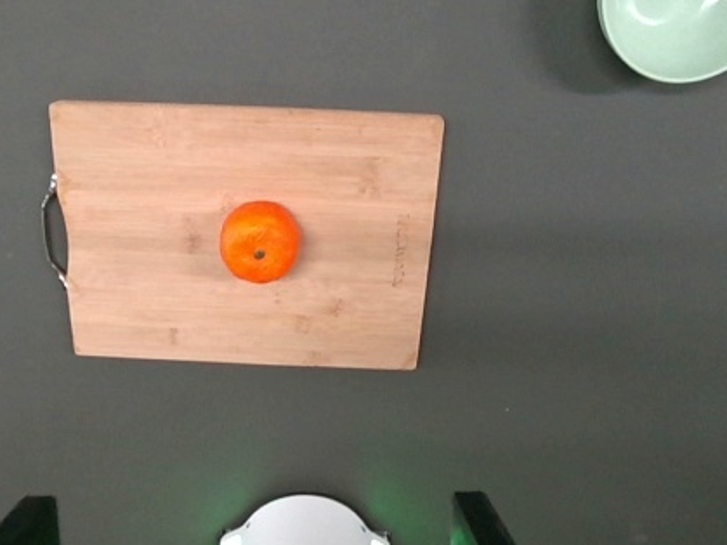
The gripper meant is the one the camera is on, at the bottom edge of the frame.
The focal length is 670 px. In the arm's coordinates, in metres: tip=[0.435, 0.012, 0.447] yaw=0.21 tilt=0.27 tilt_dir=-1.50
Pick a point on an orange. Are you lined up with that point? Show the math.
Orange: pixel (262, 236)
Going straight down, the gripper lands at: (306, 175)
Error right in the picture ~ -0.035 m
Error up in the picture ~ -0.040 m
Picture right, in the arm's axes = (cos(yaw), sin(yaw)) = (cos(0.21), sin(0.21)) = (0.978, 0.208)
Picture up, in the arm's axes = (-sin(yaw), cos(yaw)) = (-0.208, 0.978)
Move = error right * picture right + error up * picture up = -0.035 * (0.978, 0.208) + (-0.040) * (-0.208, 0.978) = (-0.026, -0.046) m
Target = tip + move = (0.435, 0.012) + (-0.026, -0.046) = (0.409, -0.034) m
Distance to move = sqrt((-0.026)**2 + (-0.046)**2) = 0.053 m
Lined up (within 0.02 m)? 0.053 >= 0.02, so no
